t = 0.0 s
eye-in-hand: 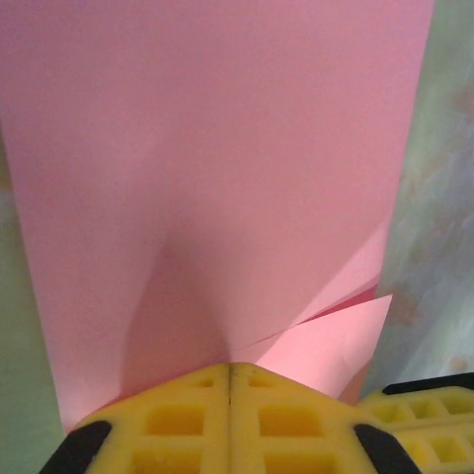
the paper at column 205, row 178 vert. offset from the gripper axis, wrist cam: 1.8 in up.
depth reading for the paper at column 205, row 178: 3.0 in.
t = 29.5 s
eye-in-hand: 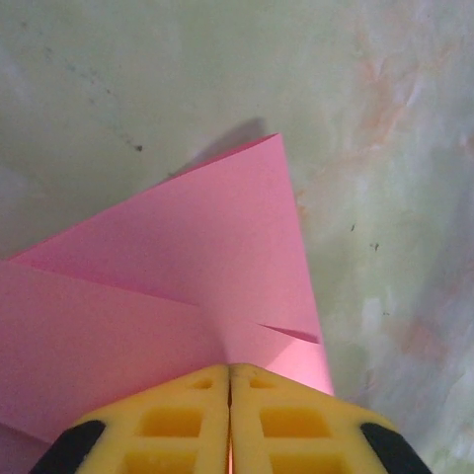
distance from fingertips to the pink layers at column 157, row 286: 1.2 in.
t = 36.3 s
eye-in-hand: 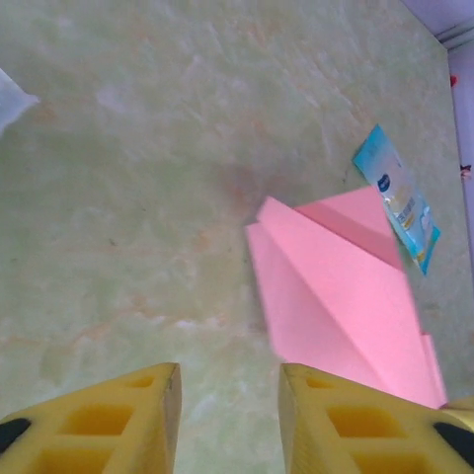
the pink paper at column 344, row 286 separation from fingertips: 6.5 in.
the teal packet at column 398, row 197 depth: 17.6 in.
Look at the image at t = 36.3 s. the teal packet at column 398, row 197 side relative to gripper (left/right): Right.
